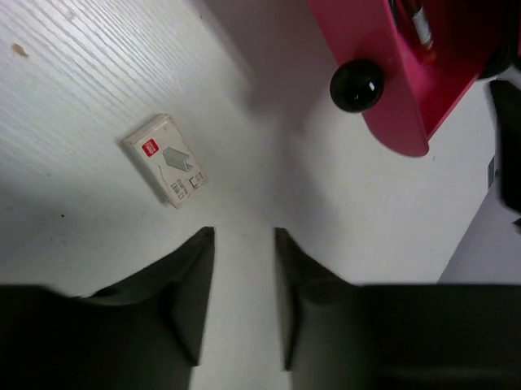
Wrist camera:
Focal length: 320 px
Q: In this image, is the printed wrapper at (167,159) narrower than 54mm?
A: Yes.
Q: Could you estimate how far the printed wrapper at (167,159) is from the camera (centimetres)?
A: 19.8cm.
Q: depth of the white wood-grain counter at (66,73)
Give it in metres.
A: 0.164m.
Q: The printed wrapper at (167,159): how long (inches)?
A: 2.1in.
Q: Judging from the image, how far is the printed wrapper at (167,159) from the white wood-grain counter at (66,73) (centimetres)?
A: 6.9cm.
